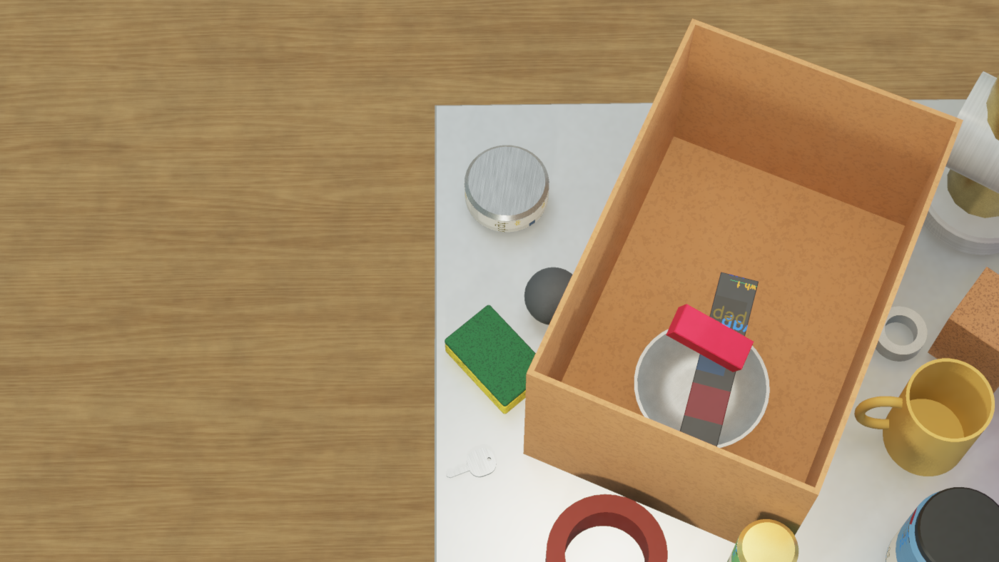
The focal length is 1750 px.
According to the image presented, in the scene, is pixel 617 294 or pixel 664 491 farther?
pixel 617 294

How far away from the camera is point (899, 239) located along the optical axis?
1761 millimetres

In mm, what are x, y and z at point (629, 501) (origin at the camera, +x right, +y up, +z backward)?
(119, -202, -1606)

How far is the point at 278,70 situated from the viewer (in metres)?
2.649

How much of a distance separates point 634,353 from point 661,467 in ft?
0.649

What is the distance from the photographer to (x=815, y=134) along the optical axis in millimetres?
1687

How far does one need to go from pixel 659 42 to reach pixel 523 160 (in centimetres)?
96.5

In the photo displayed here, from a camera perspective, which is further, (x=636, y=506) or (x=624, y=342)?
(x=624, y=342)

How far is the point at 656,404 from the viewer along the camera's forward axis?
1681 millimetres

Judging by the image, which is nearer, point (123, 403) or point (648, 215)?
point (648, 215)

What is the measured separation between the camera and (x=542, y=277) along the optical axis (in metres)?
1.689

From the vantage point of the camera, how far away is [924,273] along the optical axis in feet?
5.739

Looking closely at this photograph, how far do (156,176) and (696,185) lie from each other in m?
1.061

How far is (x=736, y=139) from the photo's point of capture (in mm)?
1759

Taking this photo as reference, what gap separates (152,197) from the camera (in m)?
2.564

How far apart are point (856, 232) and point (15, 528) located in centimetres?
123.9

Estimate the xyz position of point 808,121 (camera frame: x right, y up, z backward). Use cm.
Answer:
(29.4, 15.2, -167.2)

